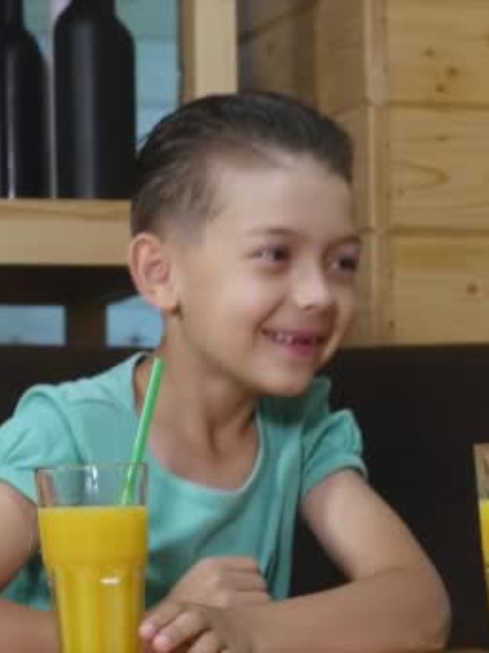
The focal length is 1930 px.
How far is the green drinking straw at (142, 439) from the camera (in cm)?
145.4
